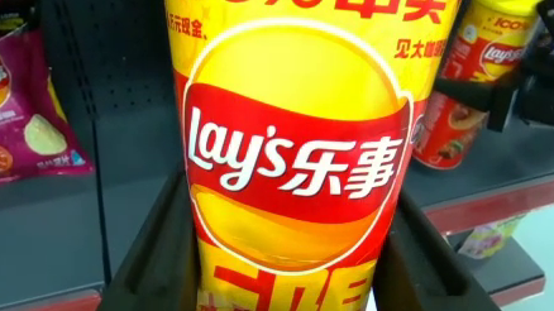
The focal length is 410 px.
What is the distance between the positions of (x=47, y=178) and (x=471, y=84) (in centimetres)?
50.3

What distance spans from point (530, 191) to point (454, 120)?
0.173 m

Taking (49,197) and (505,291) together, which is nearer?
(49,197)

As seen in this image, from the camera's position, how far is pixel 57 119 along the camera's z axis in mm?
503

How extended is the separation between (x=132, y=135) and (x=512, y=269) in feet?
2.929

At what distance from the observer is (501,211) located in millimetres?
550

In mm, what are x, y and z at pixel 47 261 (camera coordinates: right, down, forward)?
(-236, 108, 404)

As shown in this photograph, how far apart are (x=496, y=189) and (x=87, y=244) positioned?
49.7cm

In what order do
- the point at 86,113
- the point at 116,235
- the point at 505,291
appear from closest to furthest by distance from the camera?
the point at 116,235
the point at 86,113
the point at 505,291

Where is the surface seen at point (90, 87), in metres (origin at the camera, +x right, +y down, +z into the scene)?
(-0.259, -0.094, 0.566)

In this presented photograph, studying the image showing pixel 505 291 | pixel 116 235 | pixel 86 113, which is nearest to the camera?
pixel 116 235

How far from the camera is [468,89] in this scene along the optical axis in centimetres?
45.7

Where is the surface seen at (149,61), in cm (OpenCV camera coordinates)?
(-17.7, -13.1, 57.6)

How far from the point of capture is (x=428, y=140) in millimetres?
519

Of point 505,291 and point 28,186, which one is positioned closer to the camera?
point 28,186

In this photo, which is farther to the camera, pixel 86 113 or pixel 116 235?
pixel 86 113

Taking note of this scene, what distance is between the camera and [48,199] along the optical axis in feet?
1.553

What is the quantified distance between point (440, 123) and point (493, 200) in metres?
0.132

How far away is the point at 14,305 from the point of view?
0.364 metres

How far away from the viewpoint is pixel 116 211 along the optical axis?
467 millimetres

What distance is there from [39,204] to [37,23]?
0.212m

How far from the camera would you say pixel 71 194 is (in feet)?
1.582

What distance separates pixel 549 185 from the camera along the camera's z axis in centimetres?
57.3
